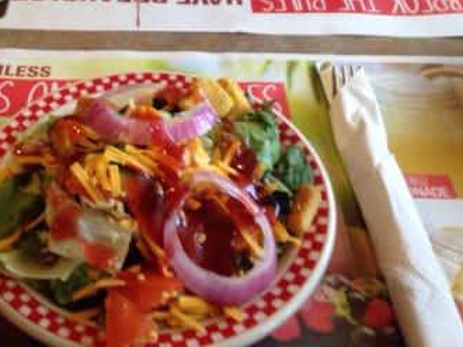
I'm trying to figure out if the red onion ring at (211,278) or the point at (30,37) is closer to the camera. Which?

red onion ring at (211,278)

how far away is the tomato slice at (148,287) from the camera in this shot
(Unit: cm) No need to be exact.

52

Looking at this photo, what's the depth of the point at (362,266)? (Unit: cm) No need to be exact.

57

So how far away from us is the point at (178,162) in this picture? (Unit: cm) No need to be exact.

56

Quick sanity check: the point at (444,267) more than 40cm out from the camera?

Yes

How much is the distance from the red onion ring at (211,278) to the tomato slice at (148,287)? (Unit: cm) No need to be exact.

3

